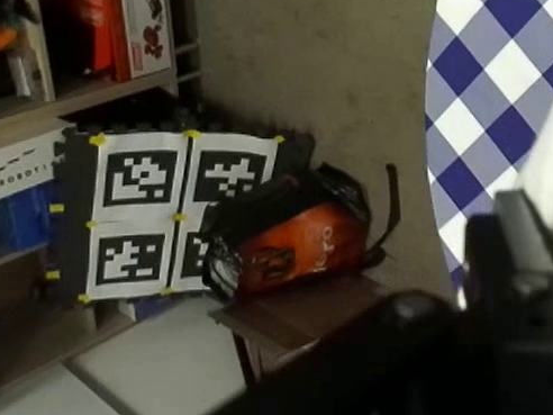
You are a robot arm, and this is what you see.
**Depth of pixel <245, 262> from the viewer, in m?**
roughly 1.91 m

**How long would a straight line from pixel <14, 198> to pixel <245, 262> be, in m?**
roughly 0.63 m

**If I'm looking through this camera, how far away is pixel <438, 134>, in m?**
roughly 0.80 m

